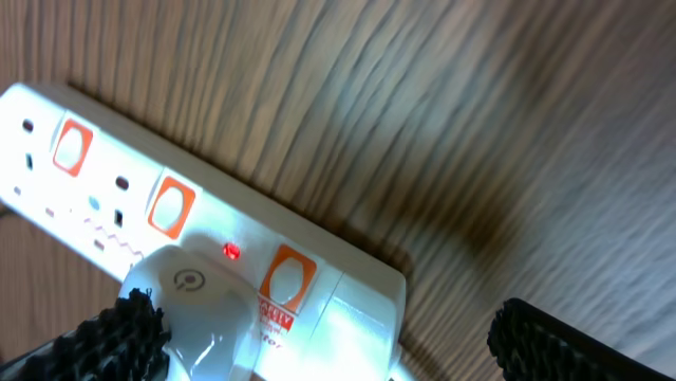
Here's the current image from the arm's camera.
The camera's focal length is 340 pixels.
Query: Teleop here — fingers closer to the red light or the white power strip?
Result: red light
